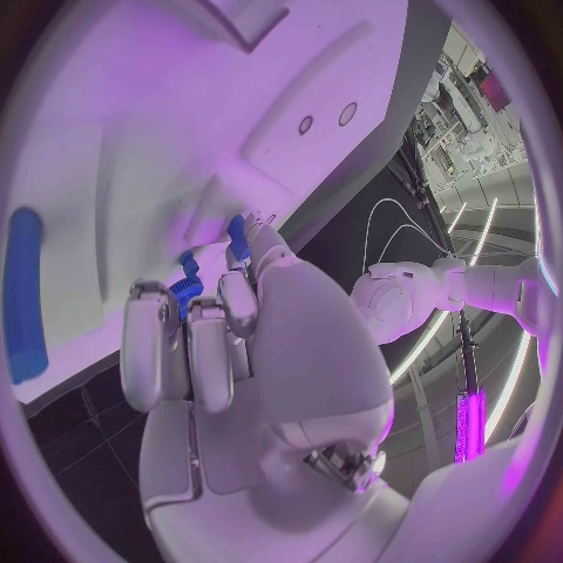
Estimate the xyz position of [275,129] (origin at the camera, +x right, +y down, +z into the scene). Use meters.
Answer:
(-0.001, -0.073, 0.079)

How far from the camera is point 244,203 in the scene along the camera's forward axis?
4.92 inches

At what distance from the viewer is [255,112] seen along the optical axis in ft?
0.22

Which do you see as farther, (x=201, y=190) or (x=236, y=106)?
(x=201, y=190)

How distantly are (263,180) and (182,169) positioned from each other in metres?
0.07

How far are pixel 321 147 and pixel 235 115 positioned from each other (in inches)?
3.76

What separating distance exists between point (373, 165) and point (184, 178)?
0.45m

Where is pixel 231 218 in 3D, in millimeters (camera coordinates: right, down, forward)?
(-38, -43, 128)

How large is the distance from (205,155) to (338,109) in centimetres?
10.2

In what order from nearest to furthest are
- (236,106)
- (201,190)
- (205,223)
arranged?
1. (236,106)
2. (201,190)
3. (205,223)

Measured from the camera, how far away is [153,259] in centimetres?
9.7

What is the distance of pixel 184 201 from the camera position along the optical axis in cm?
8.3

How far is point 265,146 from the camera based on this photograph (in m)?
0.09

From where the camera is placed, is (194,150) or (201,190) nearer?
(194,150)

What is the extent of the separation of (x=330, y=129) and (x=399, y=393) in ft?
11.01

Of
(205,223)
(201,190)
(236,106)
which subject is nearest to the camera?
(236,106)

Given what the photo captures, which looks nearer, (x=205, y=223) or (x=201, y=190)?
(x=201, y=190)

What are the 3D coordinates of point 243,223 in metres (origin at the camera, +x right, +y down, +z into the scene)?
(-0.027, -0.038, 0.125)

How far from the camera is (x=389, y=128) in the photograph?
18.9 centimetres

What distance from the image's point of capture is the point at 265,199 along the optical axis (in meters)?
0.14

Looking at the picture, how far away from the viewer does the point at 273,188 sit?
0.455 feet

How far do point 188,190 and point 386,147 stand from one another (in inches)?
16.62

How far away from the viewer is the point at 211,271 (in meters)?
0.20
